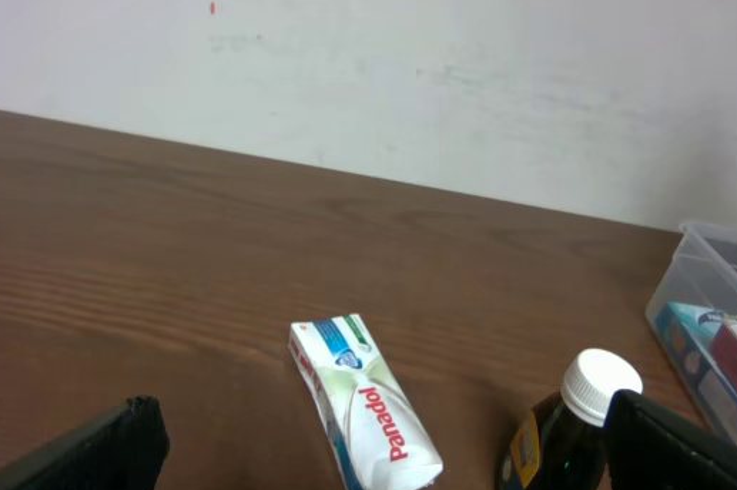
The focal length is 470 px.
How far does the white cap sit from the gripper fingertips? roughly 15.2 cm
